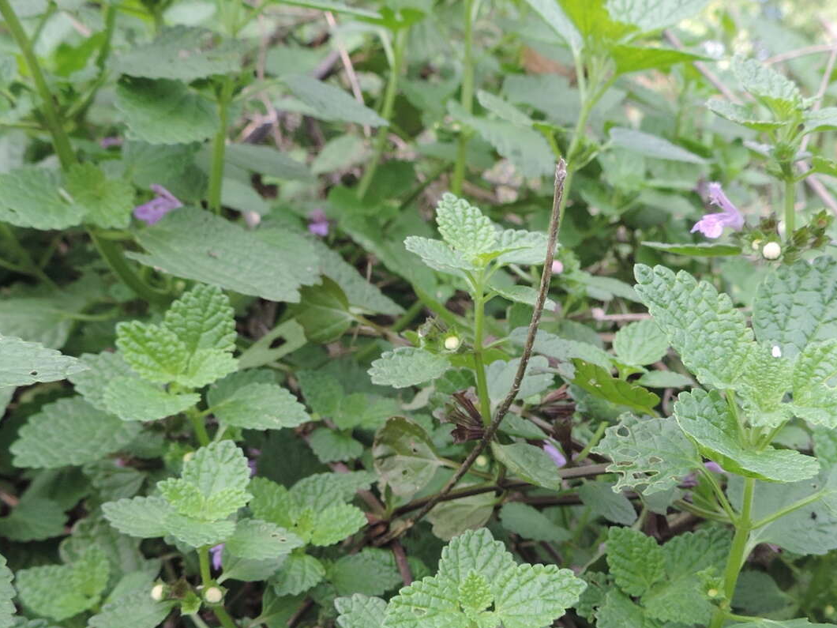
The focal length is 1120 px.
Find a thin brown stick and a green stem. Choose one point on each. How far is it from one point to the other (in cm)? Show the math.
Thin brown stick: pixel (525, 354), depth: about 30.6 cm
Green stem: pixel (722, 609), depth: about 29.7 cm
Gap across the image: about 8.6 cm
Depth gap = 30.6 - 29.7 = 0.9 cm
Total distance = sqrt(gap across the image^2 + depth gap^2) = sqrt(8.6^2 + 0.9^2) = 8.6 cm
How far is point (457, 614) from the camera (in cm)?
28.3
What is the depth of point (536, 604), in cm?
27.9
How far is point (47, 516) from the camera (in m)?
0.39
